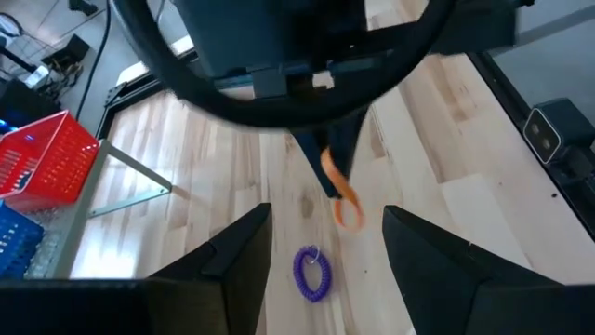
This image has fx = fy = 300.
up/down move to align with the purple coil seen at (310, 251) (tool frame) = down by 15cm
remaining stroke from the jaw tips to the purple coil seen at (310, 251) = 20cm
